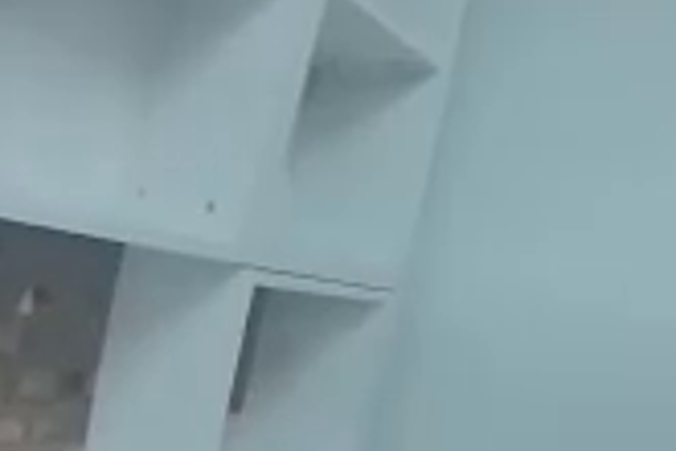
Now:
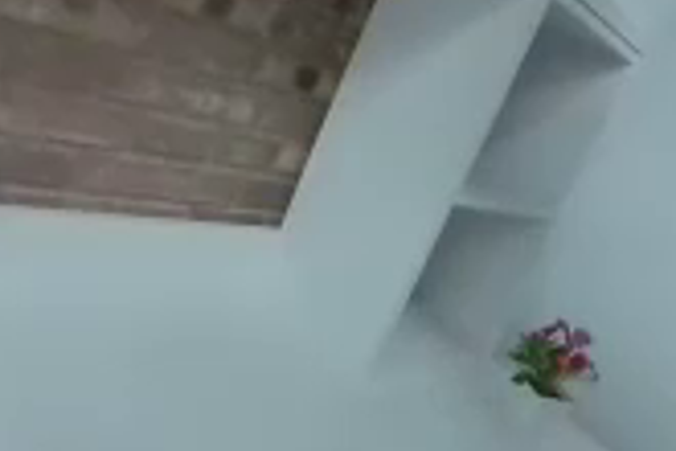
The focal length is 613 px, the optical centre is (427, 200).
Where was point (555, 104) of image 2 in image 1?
[310, 360]
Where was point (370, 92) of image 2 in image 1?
[122, 394]
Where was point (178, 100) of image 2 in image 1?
out of view
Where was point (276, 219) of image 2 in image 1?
out of view
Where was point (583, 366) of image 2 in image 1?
out of view
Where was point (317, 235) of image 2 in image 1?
out of view
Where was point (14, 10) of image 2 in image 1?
out of view
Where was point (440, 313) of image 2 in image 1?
out of view
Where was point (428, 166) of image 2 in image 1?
out of view
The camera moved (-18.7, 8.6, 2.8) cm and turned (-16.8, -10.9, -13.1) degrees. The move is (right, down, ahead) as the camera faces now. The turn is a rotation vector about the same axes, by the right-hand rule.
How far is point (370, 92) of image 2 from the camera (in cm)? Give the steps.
Same point in image 1: (122, 394)
Lens distortion: too large to triangulate
Depth by eye ≈ 74.9 cm
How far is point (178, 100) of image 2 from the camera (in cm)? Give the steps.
Same point in image 1: out of view, so can't triangulate
Depth by eye ≈ 73.6 cm
